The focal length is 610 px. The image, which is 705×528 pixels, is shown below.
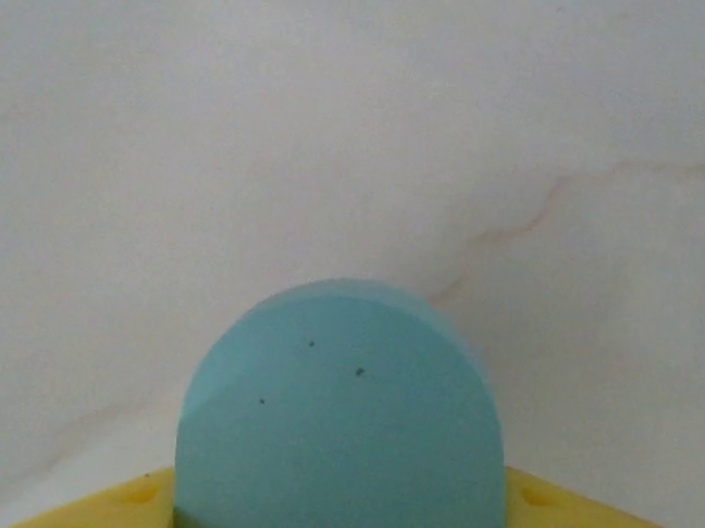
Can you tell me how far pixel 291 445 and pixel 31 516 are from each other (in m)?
0.119

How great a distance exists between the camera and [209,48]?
5.16 inches

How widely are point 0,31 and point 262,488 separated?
0.434 ft

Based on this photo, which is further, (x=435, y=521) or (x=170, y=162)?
(x=170, y=162)

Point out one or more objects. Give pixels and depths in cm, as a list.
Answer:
- light blue case [334, 437]: 7.0 cm

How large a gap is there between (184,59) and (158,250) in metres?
0.043

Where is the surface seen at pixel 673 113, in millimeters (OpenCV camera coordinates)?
(57, -27, 111)

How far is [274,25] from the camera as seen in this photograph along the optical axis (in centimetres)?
12.7

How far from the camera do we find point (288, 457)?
70 mm

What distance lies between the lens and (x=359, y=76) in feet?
0.406

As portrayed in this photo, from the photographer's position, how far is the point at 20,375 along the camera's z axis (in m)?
0.148

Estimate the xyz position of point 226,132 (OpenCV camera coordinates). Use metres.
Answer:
(-0.027, -0.029, 0.131)

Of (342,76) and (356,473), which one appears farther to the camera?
(342,76)

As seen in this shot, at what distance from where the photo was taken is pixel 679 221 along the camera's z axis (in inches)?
4.40

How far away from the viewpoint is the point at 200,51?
0.132 m

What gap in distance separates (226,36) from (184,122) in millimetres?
20

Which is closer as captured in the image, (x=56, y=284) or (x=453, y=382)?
(x=453, y=382)

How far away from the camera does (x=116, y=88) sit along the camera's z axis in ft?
0.449
